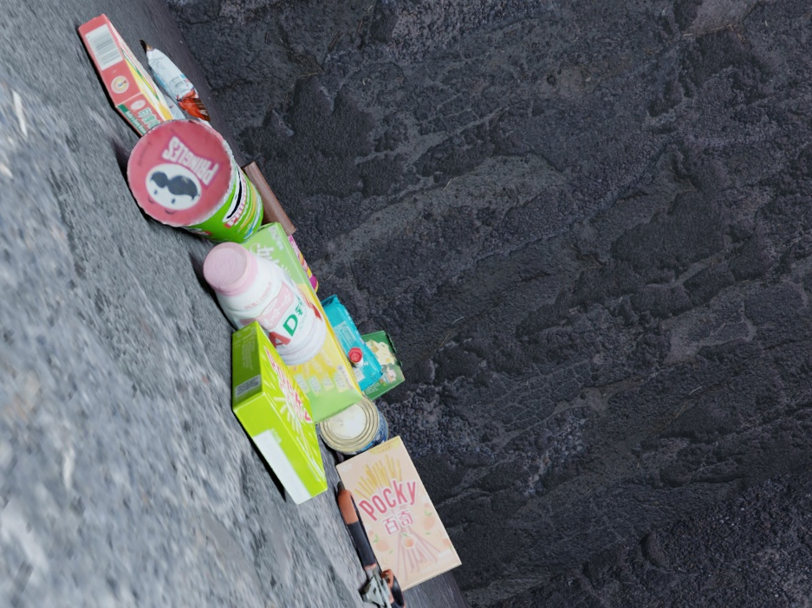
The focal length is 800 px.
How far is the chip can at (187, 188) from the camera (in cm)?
64.0
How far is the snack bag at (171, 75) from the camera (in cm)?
84.6
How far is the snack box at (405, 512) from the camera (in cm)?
90.4
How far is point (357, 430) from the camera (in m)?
0.936
